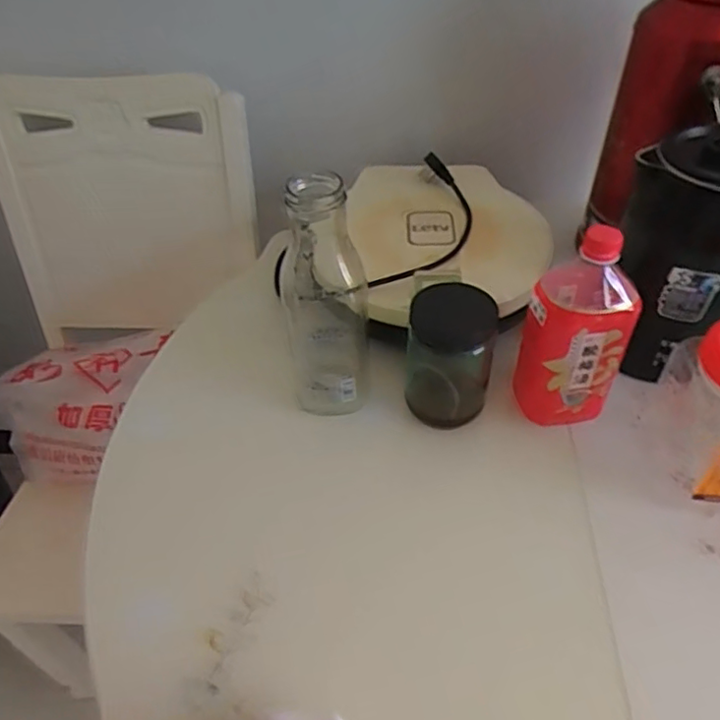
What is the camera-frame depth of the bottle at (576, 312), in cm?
56.7
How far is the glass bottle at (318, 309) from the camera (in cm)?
58.8
